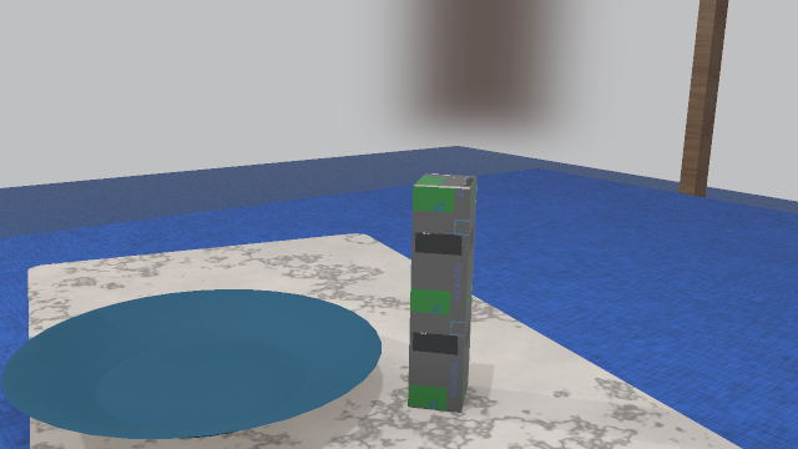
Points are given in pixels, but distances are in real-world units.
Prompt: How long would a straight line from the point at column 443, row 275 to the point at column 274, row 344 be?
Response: 15.4 centimetres

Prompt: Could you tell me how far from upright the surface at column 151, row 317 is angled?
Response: 62 degrees

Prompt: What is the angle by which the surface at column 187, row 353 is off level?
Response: 0 degrees

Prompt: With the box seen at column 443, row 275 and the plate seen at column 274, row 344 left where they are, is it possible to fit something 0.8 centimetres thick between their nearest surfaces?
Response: yes

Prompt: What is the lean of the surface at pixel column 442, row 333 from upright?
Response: 0 degrees

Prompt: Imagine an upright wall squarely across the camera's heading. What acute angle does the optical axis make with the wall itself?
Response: 76 degrees

